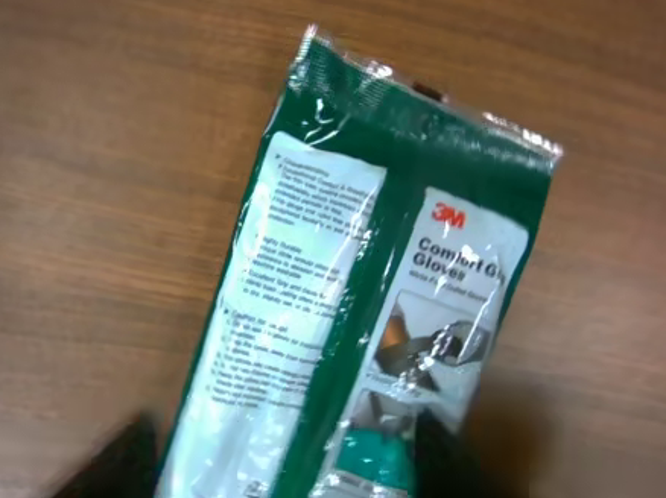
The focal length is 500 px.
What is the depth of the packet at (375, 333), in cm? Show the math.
Real size ≈ 12.4 cm
Opposite edges: (223, 274), (478, 374)
Size in pixels = √((478 − 223)² + (374 − 274)²) = 274 px
Distance from the camera = focal length × real size / size in pixels = 500 × 12.4 / 274 = 22.6 cm
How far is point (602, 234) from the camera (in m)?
0.248
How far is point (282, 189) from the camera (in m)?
0.206
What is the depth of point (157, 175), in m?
0.212
